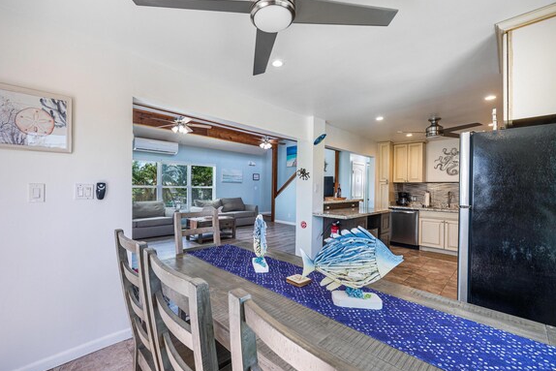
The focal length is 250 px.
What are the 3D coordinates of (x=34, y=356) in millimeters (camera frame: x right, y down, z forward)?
(-1647, 1158, 1663)

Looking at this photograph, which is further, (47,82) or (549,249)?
(47,82)

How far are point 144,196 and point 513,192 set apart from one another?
741 centimetres

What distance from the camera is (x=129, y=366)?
68.6 inches

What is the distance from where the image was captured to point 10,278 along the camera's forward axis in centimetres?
160

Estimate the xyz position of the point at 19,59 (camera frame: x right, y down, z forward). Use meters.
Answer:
(-1.71, -0.83, 1.64)

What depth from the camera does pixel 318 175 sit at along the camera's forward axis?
13.6 ft

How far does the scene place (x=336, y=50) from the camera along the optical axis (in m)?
2.12

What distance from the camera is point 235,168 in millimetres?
8779

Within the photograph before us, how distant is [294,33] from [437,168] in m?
5.01

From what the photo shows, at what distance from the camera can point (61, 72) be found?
5.90 ft

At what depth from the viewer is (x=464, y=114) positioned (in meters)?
3.92

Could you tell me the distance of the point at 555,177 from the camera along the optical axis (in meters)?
1.30

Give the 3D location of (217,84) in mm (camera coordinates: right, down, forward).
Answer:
(-673, -1109, 2800)

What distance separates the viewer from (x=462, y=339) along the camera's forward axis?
2.85 feet

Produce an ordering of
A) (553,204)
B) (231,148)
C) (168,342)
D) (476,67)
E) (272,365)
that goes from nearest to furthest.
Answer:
(272,365) < (168,342) < (553,204) < (476,67) < (231,148)

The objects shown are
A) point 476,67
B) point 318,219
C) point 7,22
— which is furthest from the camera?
point 318,219

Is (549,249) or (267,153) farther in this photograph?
(267,153)

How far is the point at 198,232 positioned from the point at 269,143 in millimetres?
5419

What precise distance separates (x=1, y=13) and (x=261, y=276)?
7.62ft

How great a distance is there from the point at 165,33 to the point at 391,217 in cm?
530

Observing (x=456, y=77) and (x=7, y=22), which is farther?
(x=456, y=77)

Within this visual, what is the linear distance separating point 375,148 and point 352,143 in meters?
1.07
